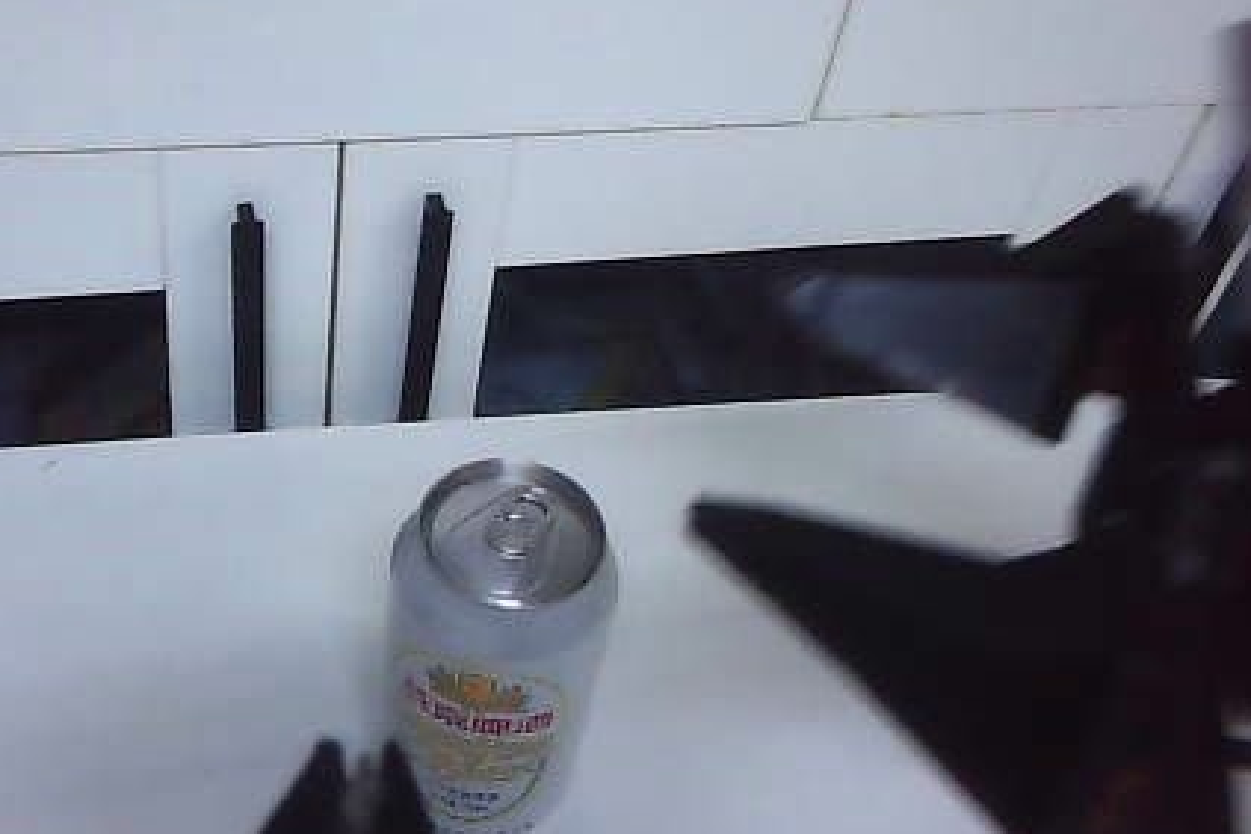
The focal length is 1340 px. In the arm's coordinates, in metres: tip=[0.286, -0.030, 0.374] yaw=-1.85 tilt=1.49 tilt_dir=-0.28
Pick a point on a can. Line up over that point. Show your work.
Can: pixel (501, 646)
Going straight down, the gripper lands: below the image
Error right in the image ≈ 0.030 m
Error up in the image ≈ 0.185 m
Image right, in the arm's axes = (cos(yaw), sin(yaw)) = (cos(-1.85), sin(-1.85)) = (-0.276, -0.961)
Image up, in the arm's axes = (-sin(yaw), cos(yaw)) = (0.961, -0.276)
Move = error right · image right + error up · image up = 0.030 · (-0.276, -0.961) + 0.185 · (0.961, -0.276) = (0.170, -0.080) m
Goal = tip + move = (0.286, -0.030) + (0.170, -0.080) = (0.456, -0.110) m
Distance to move = √(0.170² + (-0.080)²) = 0.188 m
Lined up to begin with (within 0.02 m)? 0.188 ≥ 0.02, so no
